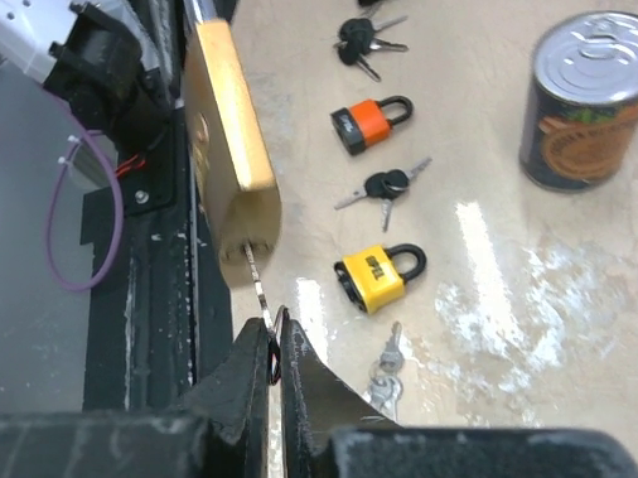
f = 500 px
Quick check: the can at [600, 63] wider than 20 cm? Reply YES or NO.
NO
